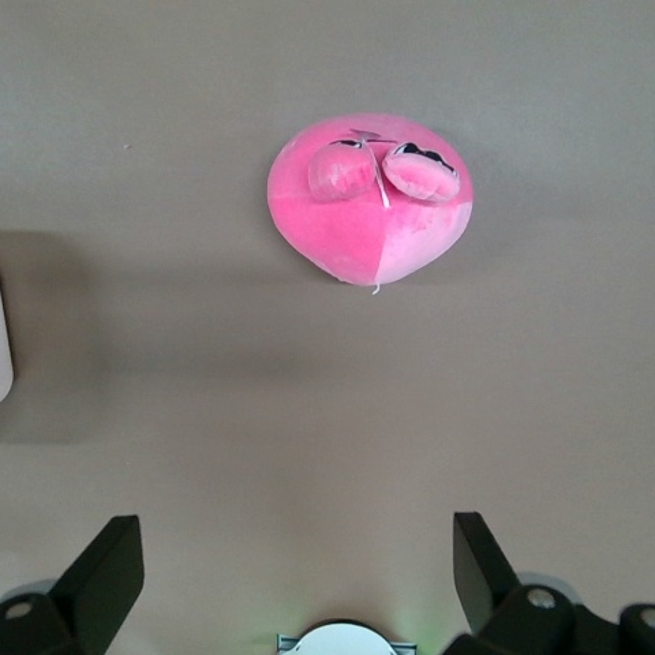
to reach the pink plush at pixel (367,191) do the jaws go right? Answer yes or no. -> Yes
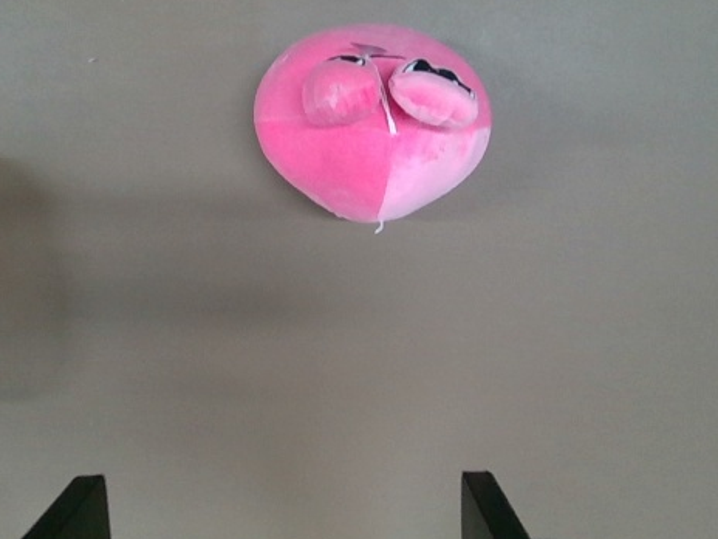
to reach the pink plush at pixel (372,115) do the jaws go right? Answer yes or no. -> Yes
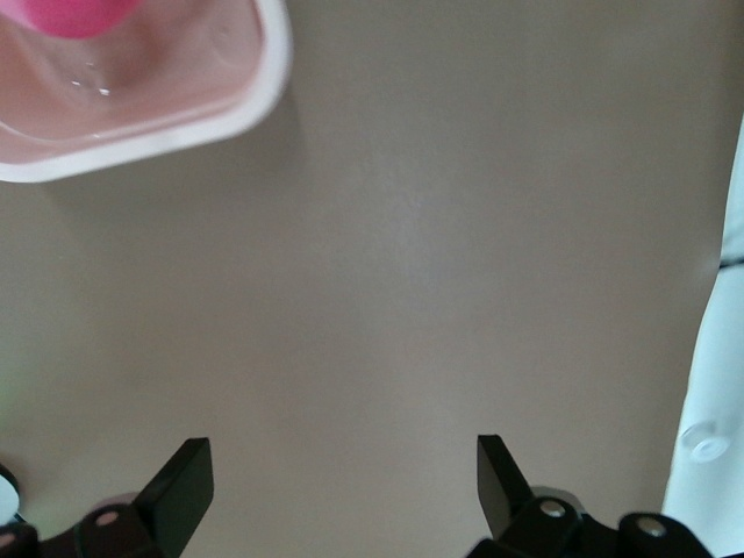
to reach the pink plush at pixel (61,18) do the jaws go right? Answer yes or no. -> No
